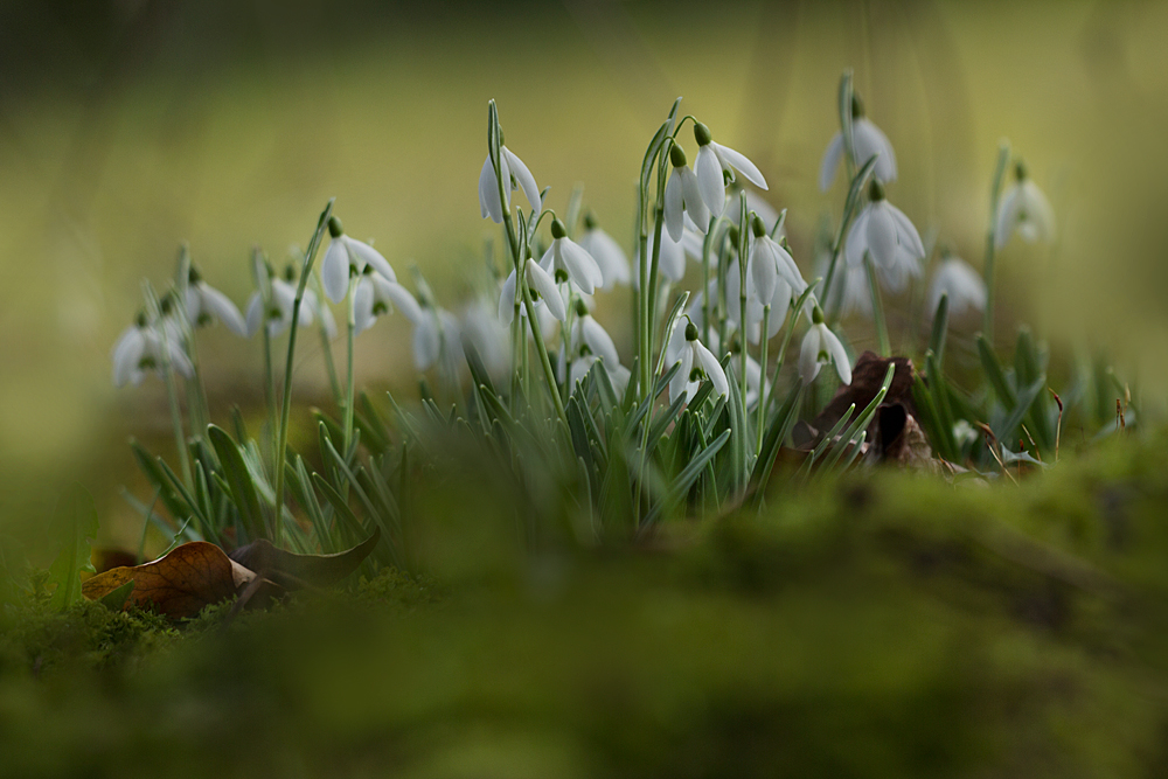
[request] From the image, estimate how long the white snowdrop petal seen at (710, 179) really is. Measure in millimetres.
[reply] 21
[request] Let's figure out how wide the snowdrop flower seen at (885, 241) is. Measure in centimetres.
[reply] 2.8
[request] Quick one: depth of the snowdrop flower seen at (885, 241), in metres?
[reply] 0.398
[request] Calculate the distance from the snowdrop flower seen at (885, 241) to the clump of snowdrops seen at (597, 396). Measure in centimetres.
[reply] 12.2
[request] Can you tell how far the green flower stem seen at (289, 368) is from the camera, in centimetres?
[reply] 34.5
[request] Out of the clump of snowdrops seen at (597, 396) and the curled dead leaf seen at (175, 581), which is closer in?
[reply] curled dead leaf
